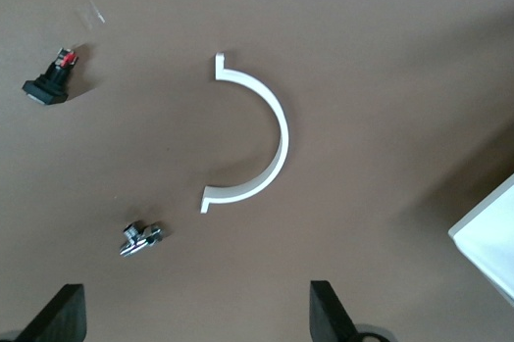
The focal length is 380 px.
How far is it, along the gripper's heading, from the fingertips to the curved white clip at pixel column 238, row 192? (Unit: centimeters)
29.8 centimeters

sideways offset the curved white clip at pixel column 238, row 192 vs gripper
(Unit: centimeters)
2.8 centimeters to the right

